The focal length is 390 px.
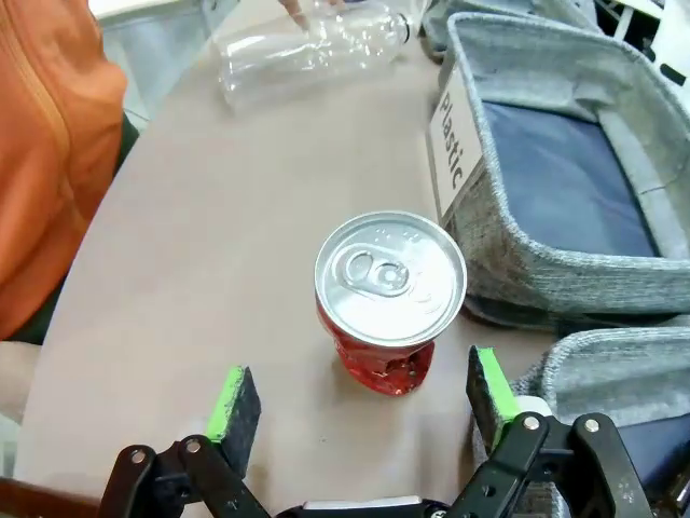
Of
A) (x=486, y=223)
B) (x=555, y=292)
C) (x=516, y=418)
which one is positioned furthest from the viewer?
(x=486, y=223)

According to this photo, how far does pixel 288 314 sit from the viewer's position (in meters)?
0.257

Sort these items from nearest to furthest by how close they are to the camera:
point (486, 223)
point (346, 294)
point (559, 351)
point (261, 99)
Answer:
1. point (346, 294)
2. point (559, 351)
3. point (486, 223)
4. point (261, 99)

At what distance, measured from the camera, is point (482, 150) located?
22.4cm

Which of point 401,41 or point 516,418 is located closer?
point 516,418

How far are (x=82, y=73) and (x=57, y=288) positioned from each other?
20.8 centimetres

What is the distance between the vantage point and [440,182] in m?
0.302

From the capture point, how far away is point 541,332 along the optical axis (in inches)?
9.71

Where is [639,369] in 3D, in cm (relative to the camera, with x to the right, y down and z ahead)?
(16.8, 6.0, 17.3)

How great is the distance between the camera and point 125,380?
229 millimetres

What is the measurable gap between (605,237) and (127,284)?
15.53 inches

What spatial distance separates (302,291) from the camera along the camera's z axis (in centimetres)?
26.6

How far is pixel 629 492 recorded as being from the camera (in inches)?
2.30

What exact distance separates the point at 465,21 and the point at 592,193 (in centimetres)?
20.4

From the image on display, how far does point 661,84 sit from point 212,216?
43.8cm

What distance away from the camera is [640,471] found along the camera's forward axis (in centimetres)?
18.3

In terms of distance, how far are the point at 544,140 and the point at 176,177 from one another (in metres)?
0.358

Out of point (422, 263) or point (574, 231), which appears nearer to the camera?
point (422, 263)

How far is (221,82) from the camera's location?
15.78 inches

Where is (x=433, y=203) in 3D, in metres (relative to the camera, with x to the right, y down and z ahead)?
(0.072, -0.050, 0.308)

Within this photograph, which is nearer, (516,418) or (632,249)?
(516,418)

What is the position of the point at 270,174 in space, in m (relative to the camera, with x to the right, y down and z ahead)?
(-0.065, -0.078, 0.327)

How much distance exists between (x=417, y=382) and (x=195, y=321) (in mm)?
152
